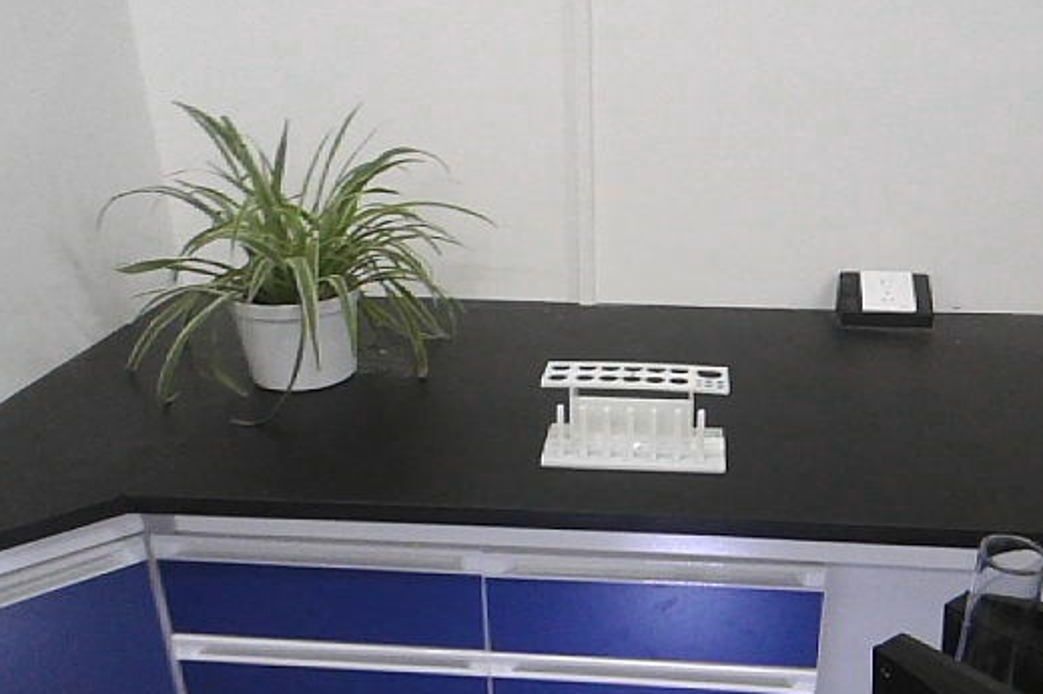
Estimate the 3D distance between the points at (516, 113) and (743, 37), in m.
0.38
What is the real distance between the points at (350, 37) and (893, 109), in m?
0.88
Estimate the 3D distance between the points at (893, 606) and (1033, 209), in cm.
68.9
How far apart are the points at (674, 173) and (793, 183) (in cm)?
19.5
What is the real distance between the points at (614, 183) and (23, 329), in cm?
90.5
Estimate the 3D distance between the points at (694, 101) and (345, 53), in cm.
57.7
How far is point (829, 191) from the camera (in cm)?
163.1
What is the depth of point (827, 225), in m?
1.64
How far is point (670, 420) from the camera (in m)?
1.19
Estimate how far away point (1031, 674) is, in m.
0.28
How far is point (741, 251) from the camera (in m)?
1.67
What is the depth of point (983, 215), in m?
1.62
